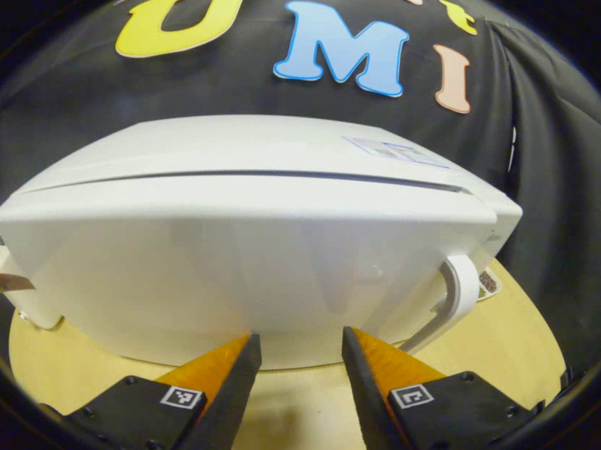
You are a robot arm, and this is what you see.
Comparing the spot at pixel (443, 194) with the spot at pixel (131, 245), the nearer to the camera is the spot at pixel (131, 245).
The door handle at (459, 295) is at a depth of 11.3 cm.
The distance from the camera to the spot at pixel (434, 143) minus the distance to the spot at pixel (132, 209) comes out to 52.9 cm.
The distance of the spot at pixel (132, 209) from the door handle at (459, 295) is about 18.1 cm.
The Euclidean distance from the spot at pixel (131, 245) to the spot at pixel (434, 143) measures 78.6 cm.
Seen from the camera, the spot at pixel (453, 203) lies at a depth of 11.4 cm.
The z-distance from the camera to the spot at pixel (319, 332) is 16.8 cm.
